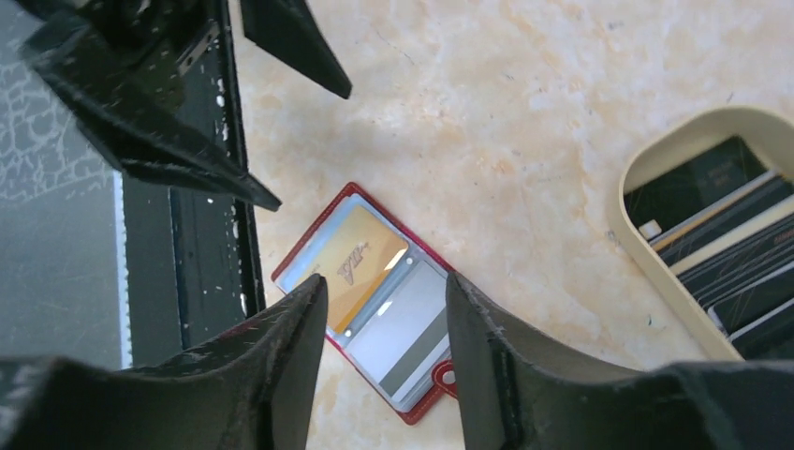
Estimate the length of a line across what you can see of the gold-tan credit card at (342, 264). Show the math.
Actual size ~ 5.2 cm
Endpoints: (322, 248), (374, 289)
Size in pixels = sqrt((374 - 322)**2 + (289 - 248)**2) = 66 px
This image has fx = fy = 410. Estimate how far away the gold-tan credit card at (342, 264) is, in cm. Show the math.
Depth = focal length * actual size / size in pixels = 410 * 5.2 / 66 = 32.3 cm
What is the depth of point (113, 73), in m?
0.149
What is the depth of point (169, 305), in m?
0.346
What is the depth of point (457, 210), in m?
0.301
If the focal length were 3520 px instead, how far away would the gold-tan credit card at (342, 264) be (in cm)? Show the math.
Depth = focal length * actual size / size in pixels = 3520 * 5.2 / 66 = 277.3 cm
